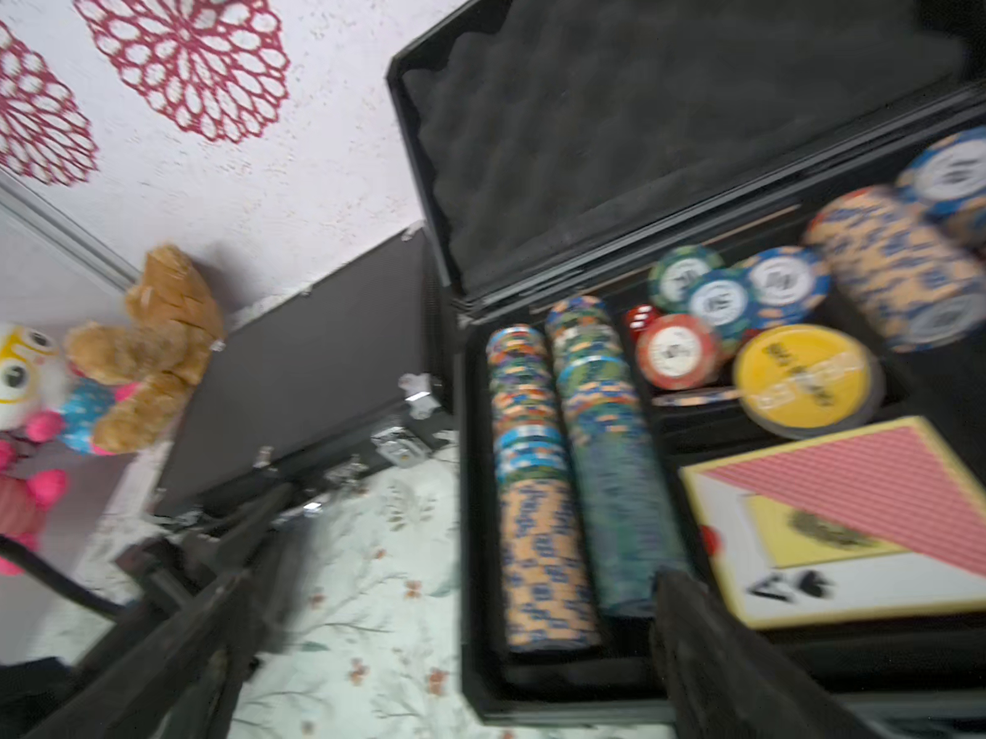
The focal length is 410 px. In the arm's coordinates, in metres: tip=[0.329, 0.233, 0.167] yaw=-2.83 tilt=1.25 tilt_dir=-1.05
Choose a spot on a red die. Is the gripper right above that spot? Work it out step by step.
Red die: pixel (639, 316)
Spot straight below the gripper: (602, 667)
Gap right in the picture ≈ 0.059 m
Gap up in the picture ≈ 0.167 m
Picture right, in the arm's axes = (cos(yaw), sin(yaw)) = (cos(-2.83), sin(-2.83)) = (-0.952, -0.307)
Picture up, in the arm's axes = (-sin(yaw), cos(yaw)) = (0.307, -0.952)
Move = gap right × picture right + gap up × picture up = 0.059 × (-0.952, -0.307) + 0.167 × (0.307, -0.952) = (-0.005, -0.177) m
Goal = tip + move = (0.329, 0.233) + (-0.005, -0.177) = (0.324, 0.056) m
Distance to move = √((-0.005)² + (-0.177)²) = 0.177 m
Lined up (within 0.02 m)? 0.177 ≥ 0.02, so no
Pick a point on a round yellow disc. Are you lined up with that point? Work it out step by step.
Round yellow disc: pixel (803, 378)
Spot straight below the gripper: (602, 667)
Gap right in the picture ≈ 0.114 m
Gap up in the picture ≈ 0.099 m
Picture right, in the arm's axes = (cos(yaw), sin(yaw)) = (cos(-2.83), sin(-2.83)) = (-0.952, -0.307)
Picture up, in the arm's axes = (-sin(yaw), cos(yaw)) = (0.307, -0.952)
Move = gap right × picture right + gap up × picture up = 0.114 × (-0.952, -0.307) + 0.099 × (0.307, -0.952) = (-0.078, -0.129) m
Goal = tip + move = (0.329, 0.233) + (-0.078, -0.129) = (0.251, 0.104) m
Distance to move = √((-0.078)² + (-0.129)²) = 0.151 m
Lined up (within 0.02 m)? 0.151 ≥ 0.02, so no
